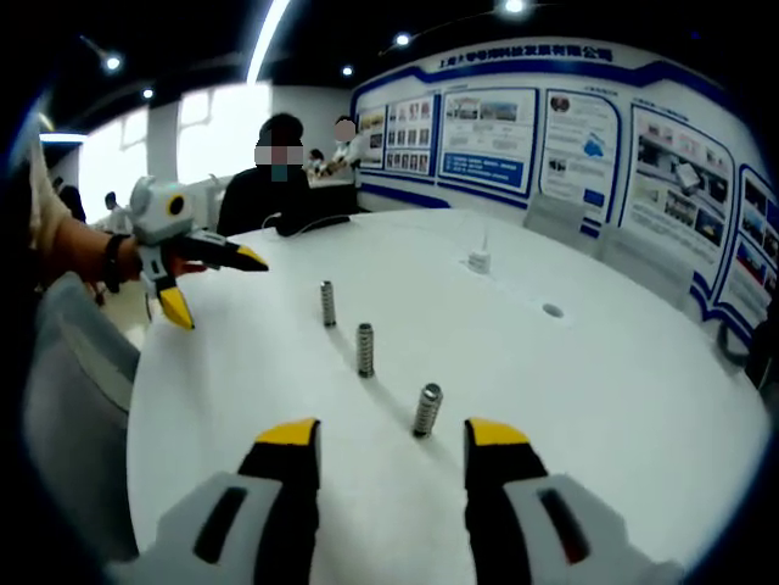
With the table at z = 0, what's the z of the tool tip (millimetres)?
70 mm
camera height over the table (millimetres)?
187 mm
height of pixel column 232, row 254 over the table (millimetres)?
89 mm
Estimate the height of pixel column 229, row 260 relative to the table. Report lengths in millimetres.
83 mm
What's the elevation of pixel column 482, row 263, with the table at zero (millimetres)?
24 mm
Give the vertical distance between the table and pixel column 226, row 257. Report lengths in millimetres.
87 mm
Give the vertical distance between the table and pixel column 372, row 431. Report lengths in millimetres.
0 mm
